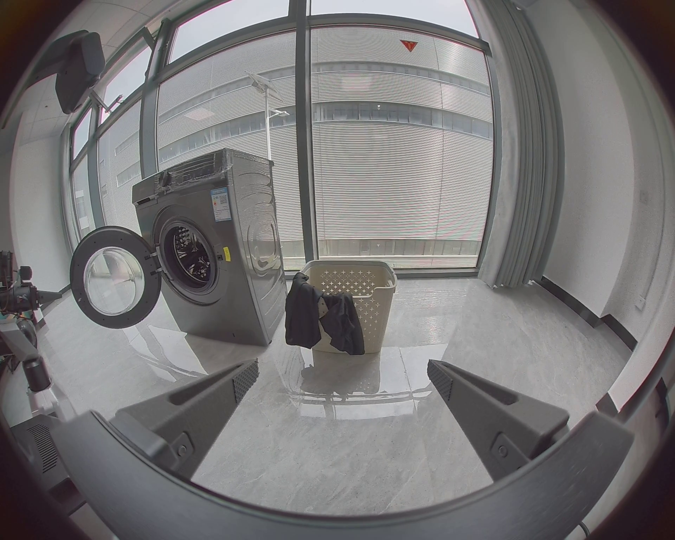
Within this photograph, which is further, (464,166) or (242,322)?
(464,166)

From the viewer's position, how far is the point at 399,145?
1088 millimetres

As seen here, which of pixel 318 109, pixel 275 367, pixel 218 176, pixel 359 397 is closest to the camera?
pixel 218 176

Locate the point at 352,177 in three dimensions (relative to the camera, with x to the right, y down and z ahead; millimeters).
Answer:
(104, -647, 1200)

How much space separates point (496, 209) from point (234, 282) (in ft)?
5.558

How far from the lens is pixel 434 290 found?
122.6 centimetres

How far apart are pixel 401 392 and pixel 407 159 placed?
138.1 centimetres

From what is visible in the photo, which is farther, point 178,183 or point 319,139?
point 319,139

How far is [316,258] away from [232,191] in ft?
3.011

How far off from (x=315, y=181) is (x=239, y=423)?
1393 millimetres

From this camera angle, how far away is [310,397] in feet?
1.922

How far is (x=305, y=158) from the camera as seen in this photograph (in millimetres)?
1017

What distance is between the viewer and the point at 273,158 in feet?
3.687

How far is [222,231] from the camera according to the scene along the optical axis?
1.852ft

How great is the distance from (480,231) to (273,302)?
5.524 feet

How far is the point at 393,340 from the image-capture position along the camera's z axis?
2.727 ft

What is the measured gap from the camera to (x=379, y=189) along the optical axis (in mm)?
1226

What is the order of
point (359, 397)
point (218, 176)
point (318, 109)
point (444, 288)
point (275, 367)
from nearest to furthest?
point (218, 176) → point (359, 397) → point (275, 367) → point (318, 109) → point (444, 288)

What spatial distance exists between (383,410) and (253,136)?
171.3cm

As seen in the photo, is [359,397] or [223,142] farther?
[223,142]

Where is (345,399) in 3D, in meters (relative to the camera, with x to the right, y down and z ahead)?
(0.028, 0.470, 0.578)

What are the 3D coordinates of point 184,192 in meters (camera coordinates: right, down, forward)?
(-0.548, -0.278, 0.502)

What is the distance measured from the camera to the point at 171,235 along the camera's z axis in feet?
2.063
